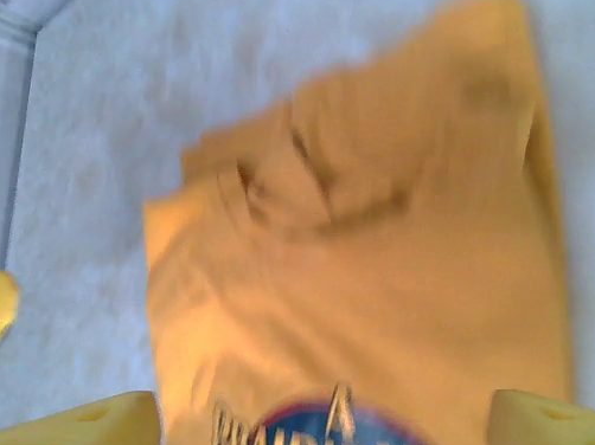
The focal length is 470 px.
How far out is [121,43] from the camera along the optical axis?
0.522m

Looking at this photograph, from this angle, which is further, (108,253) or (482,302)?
(108,253)

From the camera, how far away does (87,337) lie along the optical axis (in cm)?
46.6

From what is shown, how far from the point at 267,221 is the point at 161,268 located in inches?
3.97

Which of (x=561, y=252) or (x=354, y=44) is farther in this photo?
(x=354, y=44)

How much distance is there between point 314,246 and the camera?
0.792ft

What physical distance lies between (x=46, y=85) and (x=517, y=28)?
641 mm

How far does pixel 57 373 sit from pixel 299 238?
0.384 meters

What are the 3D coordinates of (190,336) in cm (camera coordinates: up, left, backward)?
(-7.5, 7.0, -30.7)

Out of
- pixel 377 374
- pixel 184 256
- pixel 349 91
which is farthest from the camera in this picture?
pixel 184 256

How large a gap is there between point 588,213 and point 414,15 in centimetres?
14.8

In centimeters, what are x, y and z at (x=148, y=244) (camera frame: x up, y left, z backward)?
(-1.6, 10.9, -34.8)

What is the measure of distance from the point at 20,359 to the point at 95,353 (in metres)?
0.193

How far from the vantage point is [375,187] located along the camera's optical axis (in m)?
0.242

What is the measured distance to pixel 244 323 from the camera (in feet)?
0.912

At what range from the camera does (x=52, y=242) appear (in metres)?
0.561

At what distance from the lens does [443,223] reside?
0.200 metres

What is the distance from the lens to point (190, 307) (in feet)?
1.011

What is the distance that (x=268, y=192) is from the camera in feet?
0.942

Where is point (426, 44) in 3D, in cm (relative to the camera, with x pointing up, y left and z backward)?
(9.4, -6.8, -24.4)

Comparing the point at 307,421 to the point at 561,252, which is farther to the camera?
the point at 307,421

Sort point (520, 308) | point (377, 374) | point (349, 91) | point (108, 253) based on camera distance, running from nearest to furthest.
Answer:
point (520, 308)
point (377, 374)
point (349, 91)
point (108, 253)

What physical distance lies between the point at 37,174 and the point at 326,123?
19.86 inches
